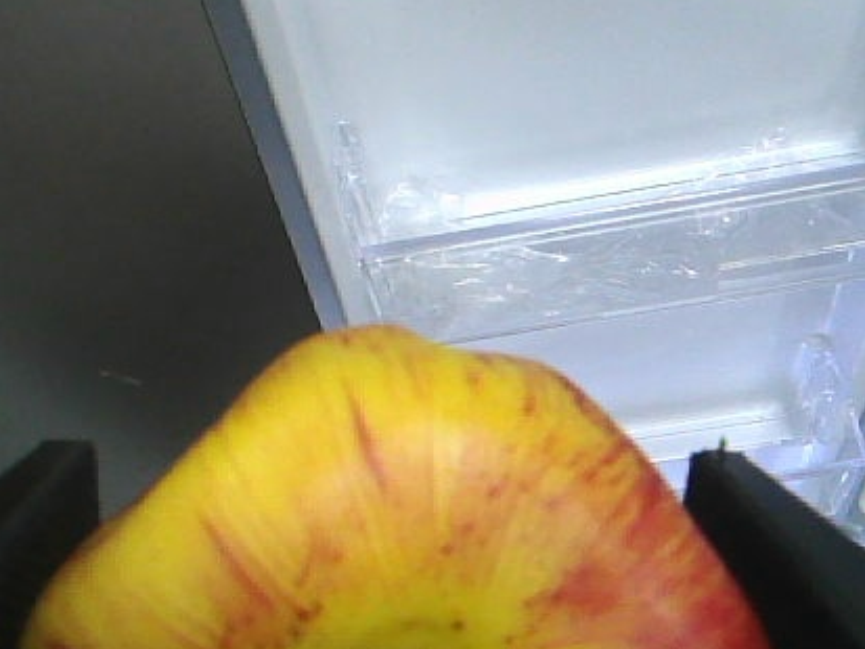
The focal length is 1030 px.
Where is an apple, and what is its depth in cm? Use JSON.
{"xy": [411, 578], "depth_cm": 8.3}
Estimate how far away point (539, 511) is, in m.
0.086
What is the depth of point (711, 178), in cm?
54.0
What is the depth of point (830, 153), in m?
0.534
